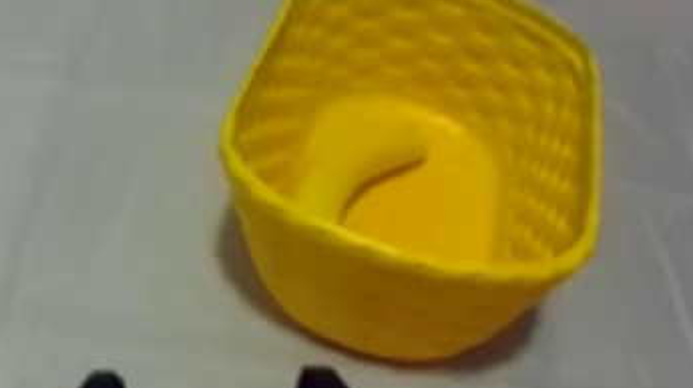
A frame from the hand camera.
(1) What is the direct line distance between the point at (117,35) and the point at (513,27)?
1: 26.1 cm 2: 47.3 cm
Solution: 1: 26.1 cm
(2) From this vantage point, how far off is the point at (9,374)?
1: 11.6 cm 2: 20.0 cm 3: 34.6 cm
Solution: 3: 34.6 cm
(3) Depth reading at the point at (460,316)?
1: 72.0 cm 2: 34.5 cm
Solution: 2: 34.5 cm
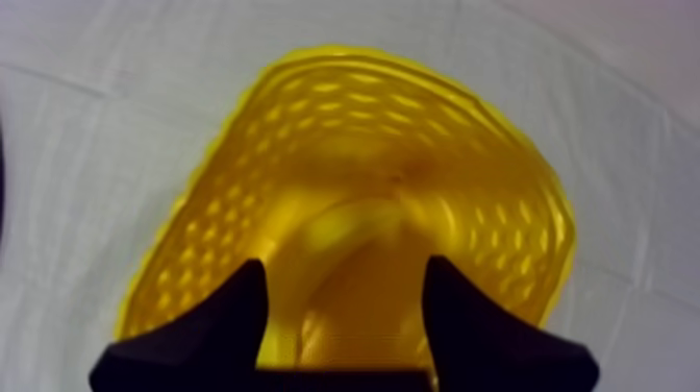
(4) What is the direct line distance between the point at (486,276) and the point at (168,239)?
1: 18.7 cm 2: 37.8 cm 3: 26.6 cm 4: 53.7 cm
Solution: 1: 18.7 cm
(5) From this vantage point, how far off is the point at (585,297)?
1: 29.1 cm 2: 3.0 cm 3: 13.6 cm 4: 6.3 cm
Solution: 1: 29.1 cm
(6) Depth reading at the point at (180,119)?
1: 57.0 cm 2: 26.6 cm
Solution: 2: 26.6 cm
